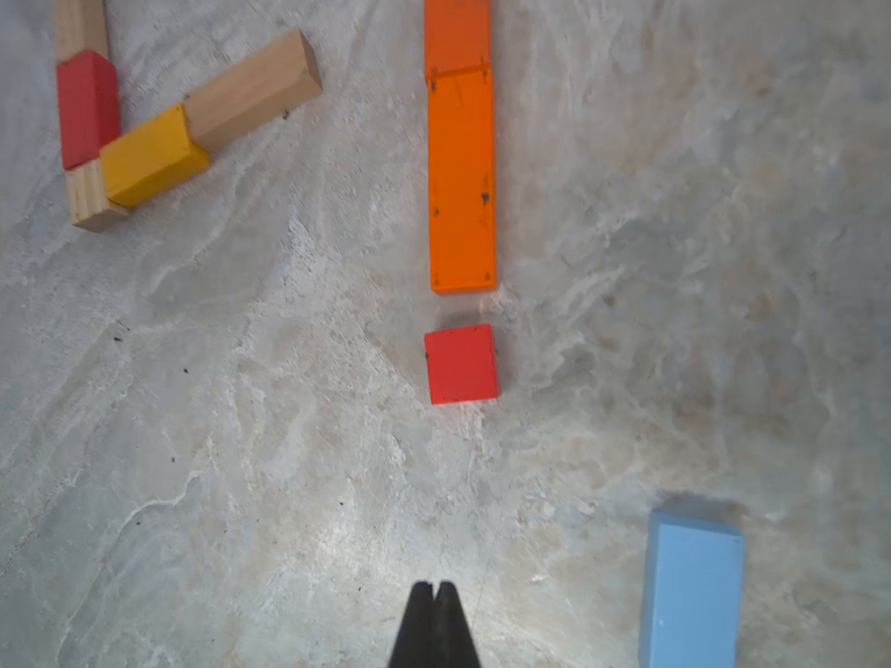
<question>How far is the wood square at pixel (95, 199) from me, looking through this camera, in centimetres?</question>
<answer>24.1 cm</answer>
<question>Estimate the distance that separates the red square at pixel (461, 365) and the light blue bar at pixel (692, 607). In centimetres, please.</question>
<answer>12.7 cm</answer>
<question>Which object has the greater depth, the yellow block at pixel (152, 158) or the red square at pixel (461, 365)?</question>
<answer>The yellow block</answer>
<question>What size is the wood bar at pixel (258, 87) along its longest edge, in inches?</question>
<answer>3.1 in</answer>
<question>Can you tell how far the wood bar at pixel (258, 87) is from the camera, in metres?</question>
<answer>0.217 m</answer>
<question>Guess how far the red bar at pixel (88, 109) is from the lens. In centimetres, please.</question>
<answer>24.4 cm</answer>
